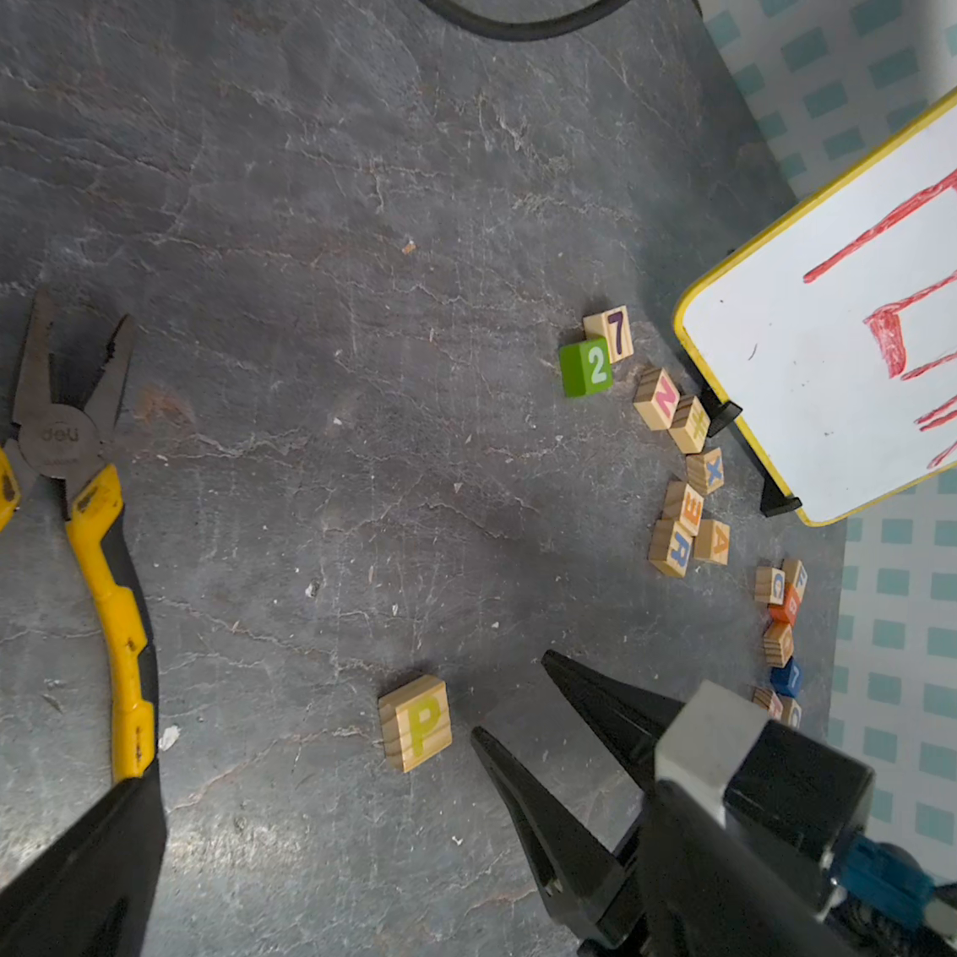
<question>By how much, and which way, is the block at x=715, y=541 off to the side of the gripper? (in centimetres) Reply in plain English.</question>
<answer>Relative to the jaws, the side-to-side position of the block at x=715, y=541 is 25.1 cm right.</answer>
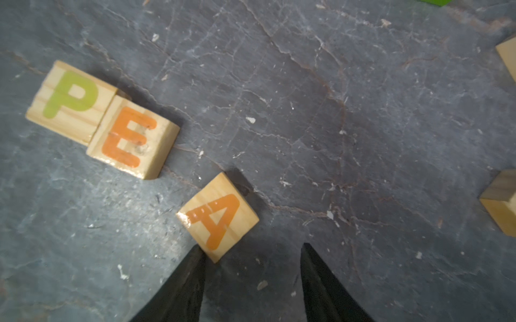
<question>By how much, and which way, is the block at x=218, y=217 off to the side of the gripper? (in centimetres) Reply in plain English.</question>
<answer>Relative to the jaws, the side-to-side position of the block at x=218, y=217 is 1.8 cm left.</answer>
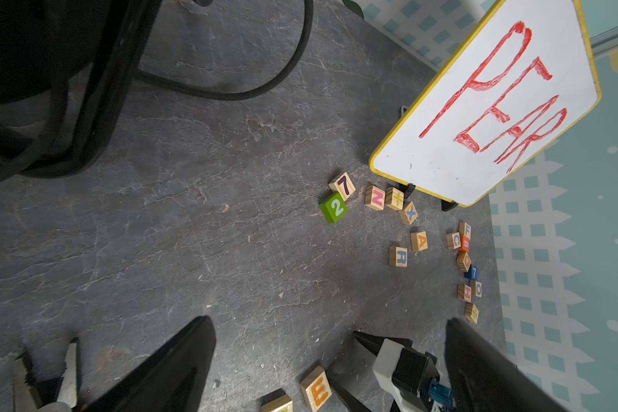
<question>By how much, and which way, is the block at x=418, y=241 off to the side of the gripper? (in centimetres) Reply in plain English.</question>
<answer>Relative to the jaws, the side-to-side position of the block at x=418, y=241 is 16.5 cm right.</answer>
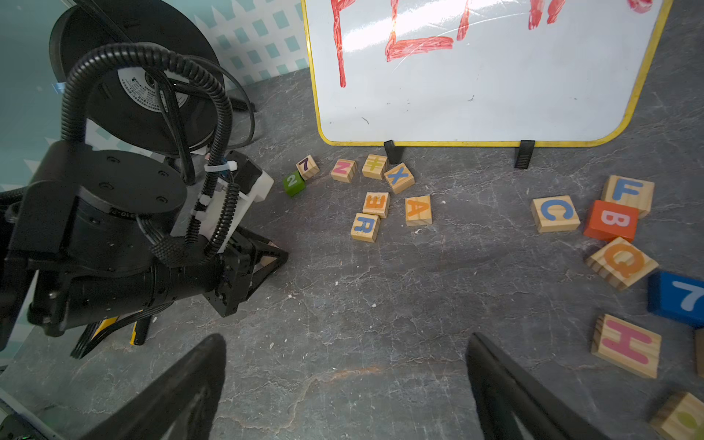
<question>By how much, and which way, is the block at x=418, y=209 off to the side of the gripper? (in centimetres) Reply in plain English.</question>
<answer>Relative to the jaws, the side-to-side position of the block at x=418, y=209 is 8.3 cm right.</answer>
